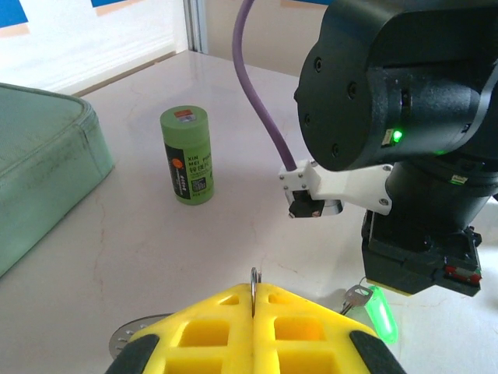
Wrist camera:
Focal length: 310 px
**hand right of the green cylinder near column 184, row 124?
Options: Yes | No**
Yes

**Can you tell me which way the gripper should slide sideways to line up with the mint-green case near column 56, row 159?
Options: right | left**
left

